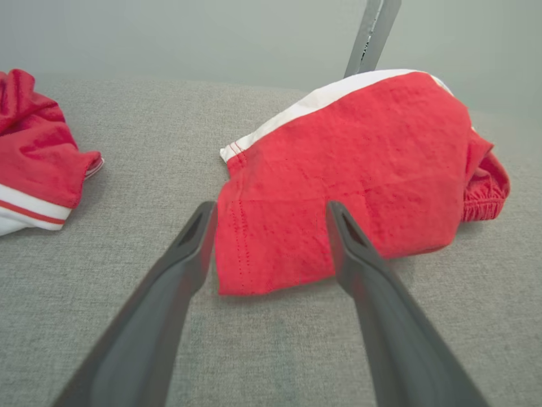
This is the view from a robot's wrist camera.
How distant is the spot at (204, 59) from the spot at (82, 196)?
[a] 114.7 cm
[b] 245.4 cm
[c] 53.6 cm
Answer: [c]
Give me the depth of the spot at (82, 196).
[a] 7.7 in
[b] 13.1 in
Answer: [a]
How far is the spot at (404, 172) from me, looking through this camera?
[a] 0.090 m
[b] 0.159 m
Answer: [b]
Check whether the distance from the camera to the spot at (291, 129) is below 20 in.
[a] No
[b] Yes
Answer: [b]
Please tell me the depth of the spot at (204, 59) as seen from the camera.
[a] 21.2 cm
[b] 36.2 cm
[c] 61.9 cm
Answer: [c]
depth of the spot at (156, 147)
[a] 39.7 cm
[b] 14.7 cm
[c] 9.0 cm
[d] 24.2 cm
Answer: [d]
